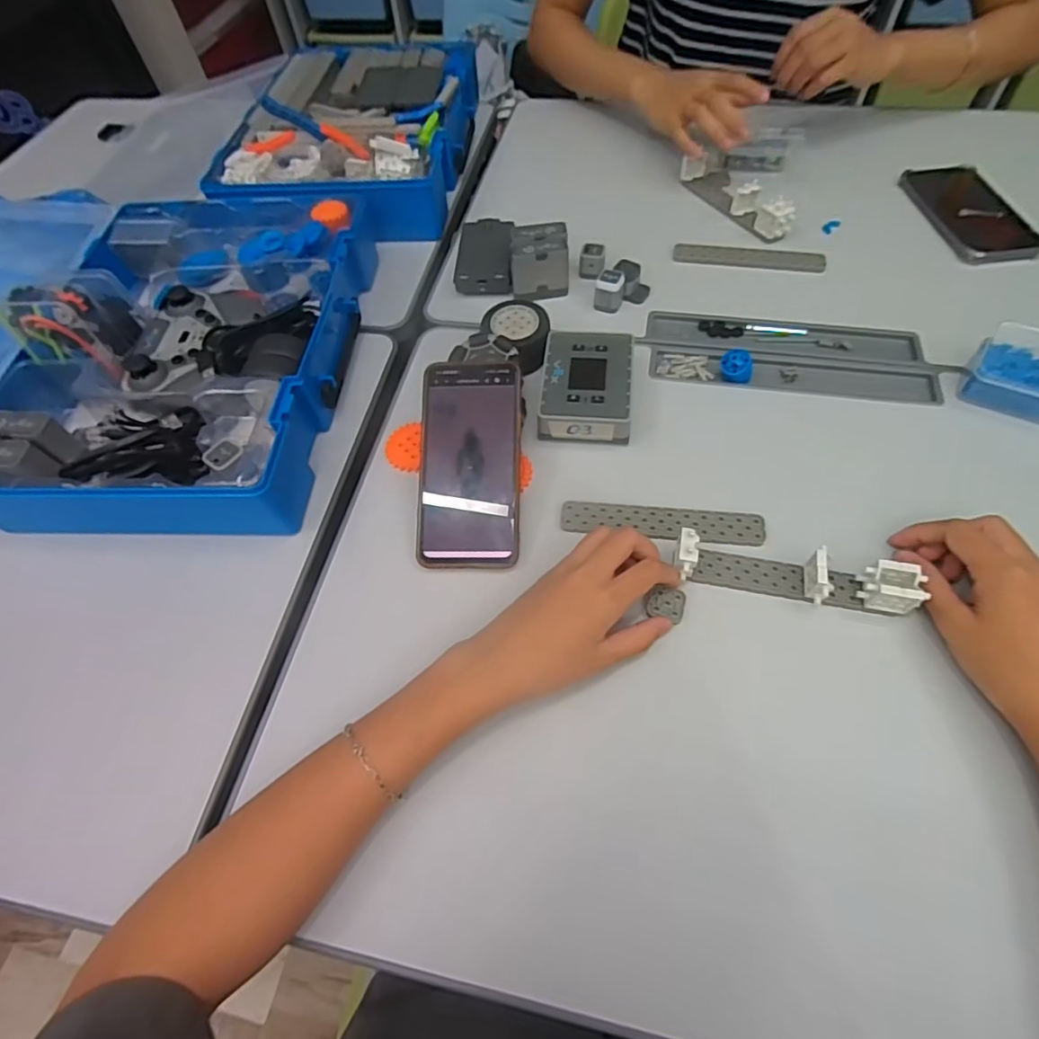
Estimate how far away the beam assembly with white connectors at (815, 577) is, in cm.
38.5
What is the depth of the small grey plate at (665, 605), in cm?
39.2
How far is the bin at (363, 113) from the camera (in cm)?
68.8
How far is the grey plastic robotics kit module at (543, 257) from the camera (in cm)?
55.9
